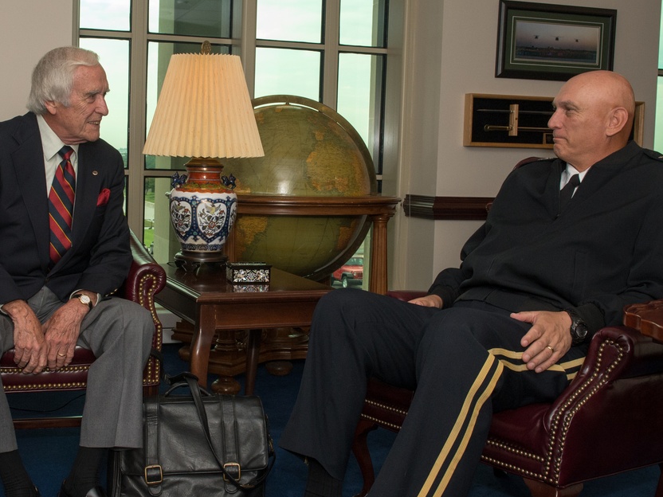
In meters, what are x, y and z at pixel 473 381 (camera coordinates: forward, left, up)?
(2.12, -0.36, -0.34)

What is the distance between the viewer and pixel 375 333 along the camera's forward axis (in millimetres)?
2483

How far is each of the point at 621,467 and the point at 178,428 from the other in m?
1.32

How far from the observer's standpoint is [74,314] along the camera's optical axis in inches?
106

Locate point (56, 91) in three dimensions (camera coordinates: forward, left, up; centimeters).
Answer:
(281, 93, 53)

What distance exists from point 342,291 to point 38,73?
131 centimetres

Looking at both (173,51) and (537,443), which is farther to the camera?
(173,51)

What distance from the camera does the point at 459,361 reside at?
84.1 inches

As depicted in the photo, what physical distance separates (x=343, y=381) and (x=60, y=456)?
133 centimetres

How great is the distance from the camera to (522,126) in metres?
5.14

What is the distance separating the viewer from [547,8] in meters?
5.09

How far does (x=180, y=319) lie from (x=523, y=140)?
2.39 meters

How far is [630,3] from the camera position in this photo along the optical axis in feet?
17.4

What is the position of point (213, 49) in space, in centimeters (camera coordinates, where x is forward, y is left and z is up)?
(524, 75, 126)

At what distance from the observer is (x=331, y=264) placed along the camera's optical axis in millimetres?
4687

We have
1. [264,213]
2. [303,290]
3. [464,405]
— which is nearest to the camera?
[464,405]

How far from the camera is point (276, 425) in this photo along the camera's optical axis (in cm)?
356

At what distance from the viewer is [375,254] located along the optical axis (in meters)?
4.57

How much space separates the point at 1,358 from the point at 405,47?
3.52 m

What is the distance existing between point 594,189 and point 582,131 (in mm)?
202

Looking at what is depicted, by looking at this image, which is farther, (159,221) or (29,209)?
(159,221)

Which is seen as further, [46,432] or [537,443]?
[46,432]

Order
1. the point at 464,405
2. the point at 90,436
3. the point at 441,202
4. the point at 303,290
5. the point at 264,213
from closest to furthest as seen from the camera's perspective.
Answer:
1. the point at 464,405
2. the point at 90,436
3. the point at 303,290
4. the point at 264,213
5. the point at 441,202
